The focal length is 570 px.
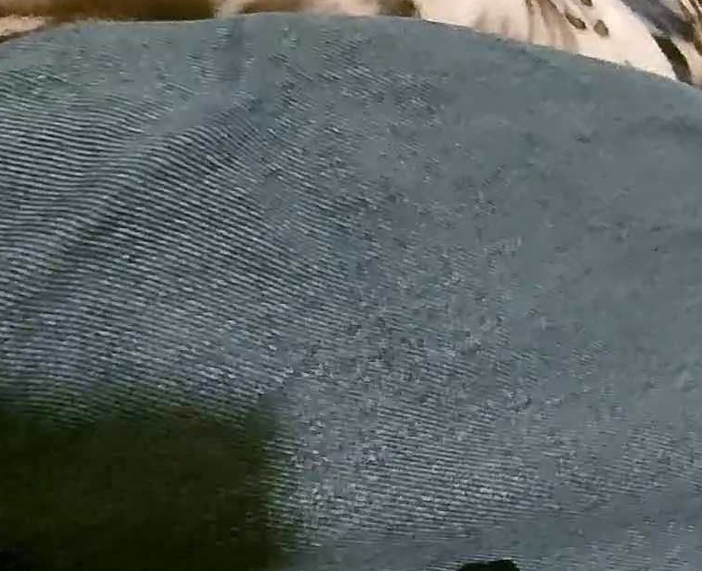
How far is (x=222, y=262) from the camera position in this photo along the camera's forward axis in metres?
0.086

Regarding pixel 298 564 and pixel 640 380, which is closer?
pixel 298 564

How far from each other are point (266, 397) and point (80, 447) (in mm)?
30

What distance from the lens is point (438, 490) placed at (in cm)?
9.2

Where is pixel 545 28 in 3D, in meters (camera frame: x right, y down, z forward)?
(0.066, -0.085, 0.163)

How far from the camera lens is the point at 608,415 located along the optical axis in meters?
0.109

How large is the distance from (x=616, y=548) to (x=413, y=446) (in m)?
0.059

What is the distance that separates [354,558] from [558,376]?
53 millimetres

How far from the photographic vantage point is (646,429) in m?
0.113

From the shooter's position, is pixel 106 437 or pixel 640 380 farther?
pixel 640 380

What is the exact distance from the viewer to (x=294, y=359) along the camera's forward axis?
0.287ft

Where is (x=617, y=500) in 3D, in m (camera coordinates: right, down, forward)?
(0.060, 0.042, 0.107)

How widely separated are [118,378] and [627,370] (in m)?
0.104

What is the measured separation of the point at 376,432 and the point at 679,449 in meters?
0.082

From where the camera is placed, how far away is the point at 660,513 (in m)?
0.112

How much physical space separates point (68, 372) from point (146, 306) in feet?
0.051

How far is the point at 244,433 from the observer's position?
0.083 m

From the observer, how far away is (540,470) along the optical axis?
10.0 cm

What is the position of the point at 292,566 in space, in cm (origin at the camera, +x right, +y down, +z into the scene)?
(-0.8, 4.4, 8.2)

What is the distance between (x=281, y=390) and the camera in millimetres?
86
